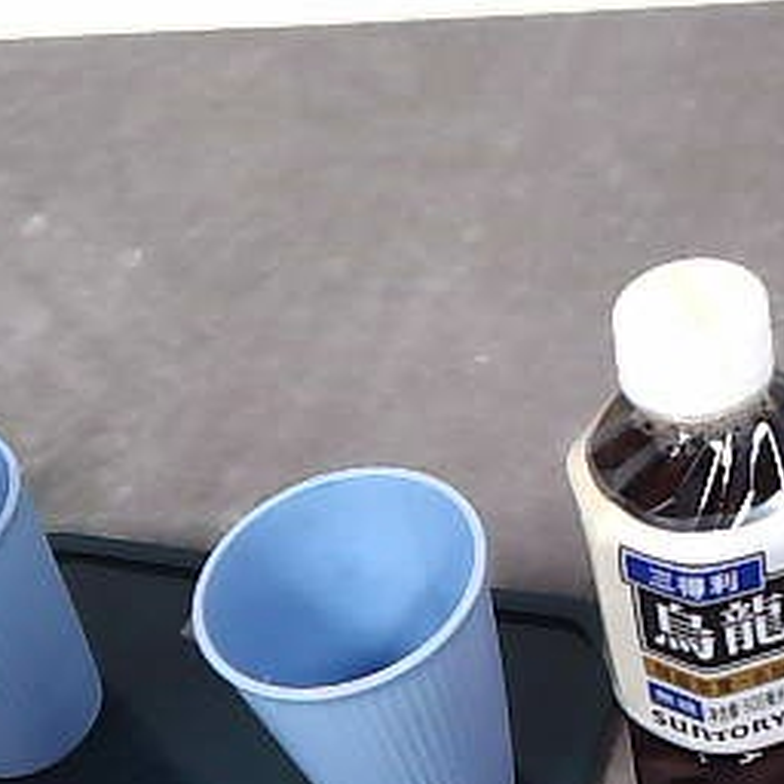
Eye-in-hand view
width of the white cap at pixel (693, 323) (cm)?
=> Maybe 3.0 cm.
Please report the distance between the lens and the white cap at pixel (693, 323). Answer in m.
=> About 0.268 m from the camera.
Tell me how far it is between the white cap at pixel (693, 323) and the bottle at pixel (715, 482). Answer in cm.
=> 3.3 cm
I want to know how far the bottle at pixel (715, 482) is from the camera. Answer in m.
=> About 0.278 m from the camera.
